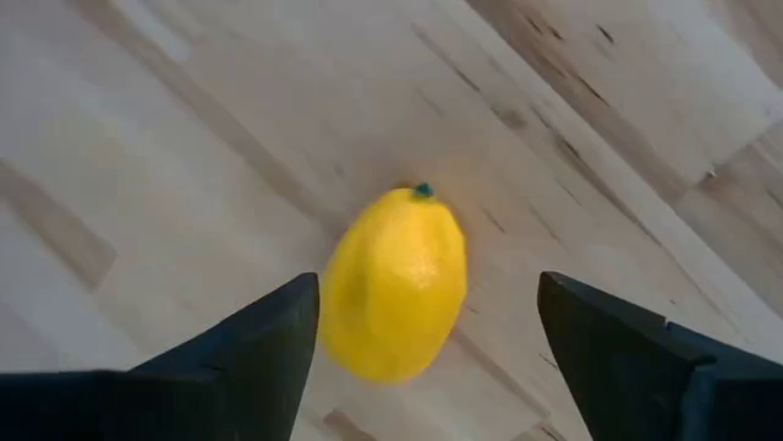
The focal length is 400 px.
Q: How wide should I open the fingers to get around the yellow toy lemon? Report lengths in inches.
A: 1.8
